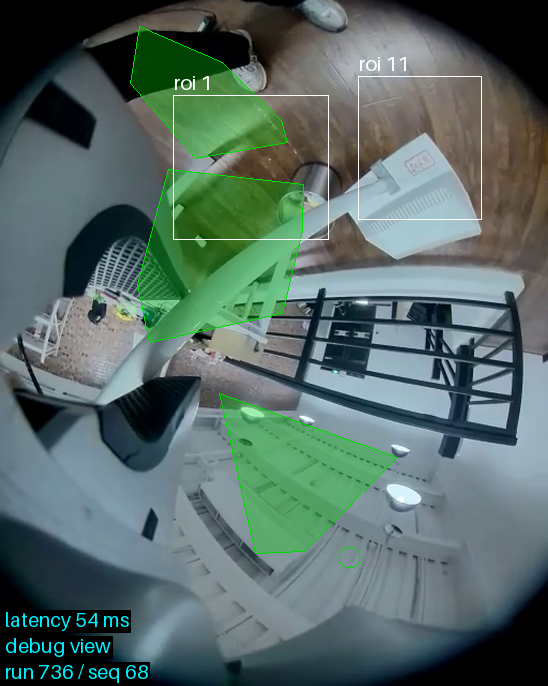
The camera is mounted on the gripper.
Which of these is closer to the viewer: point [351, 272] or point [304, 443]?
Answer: point [351, 272]
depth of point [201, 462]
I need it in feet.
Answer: 7.4
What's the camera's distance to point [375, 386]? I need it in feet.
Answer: 16.0
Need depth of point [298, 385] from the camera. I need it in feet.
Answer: 3.9
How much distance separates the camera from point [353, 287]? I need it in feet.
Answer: 3.9
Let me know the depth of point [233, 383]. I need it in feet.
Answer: 14.8
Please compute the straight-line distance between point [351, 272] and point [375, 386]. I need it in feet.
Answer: 16.5
